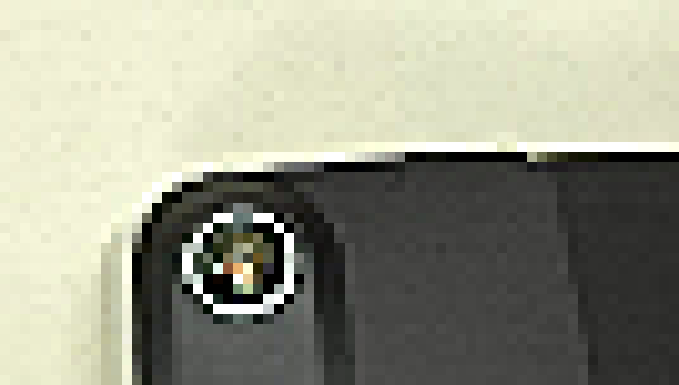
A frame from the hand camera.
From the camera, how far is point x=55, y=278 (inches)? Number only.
30.0
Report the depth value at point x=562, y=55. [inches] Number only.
32.9
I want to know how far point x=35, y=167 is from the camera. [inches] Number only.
30.9
